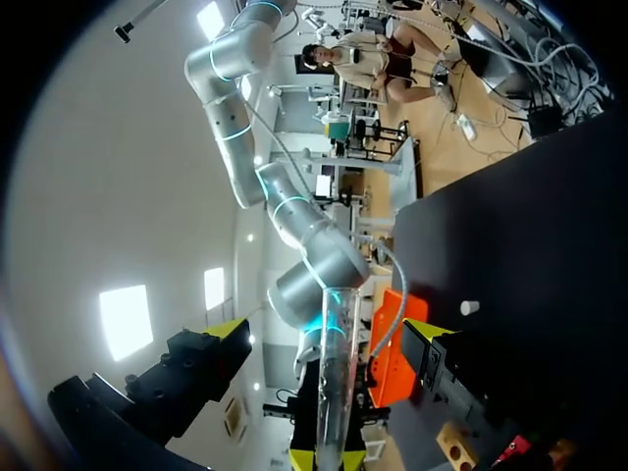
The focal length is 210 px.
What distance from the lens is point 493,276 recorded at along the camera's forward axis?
221 mm

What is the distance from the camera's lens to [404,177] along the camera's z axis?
2.118 m

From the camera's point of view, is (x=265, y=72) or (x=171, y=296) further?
(x=265, y=72)

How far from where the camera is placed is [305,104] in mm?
4930

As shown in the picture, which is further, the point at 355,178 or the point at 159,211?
the point at 355,178

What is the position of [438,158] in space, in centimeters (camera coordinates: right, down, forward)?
(101.0, -77.8, 153.8)

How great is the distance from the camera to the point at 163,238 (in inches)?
67.82

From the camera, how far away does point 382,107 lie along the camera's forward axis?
3124 millimetres

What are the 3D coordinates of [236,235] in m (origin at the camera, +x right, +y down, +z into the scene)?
(-1.639, -0.204, 3.675)

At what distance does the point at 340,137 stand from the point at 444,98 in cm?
145.9

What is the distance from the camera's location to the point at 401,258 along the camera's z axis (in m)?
0.591

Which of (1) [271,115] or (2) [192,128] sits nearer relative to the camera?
(2) [192,128]

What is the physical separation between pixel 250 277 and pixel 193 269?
6.951 ft

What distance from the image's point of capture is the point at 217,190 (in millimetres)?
2921

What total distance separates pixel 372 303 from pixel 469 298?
347.7 cm

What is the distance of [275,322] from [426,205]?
17.003ft

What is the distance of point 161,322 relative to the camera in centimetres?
159.1
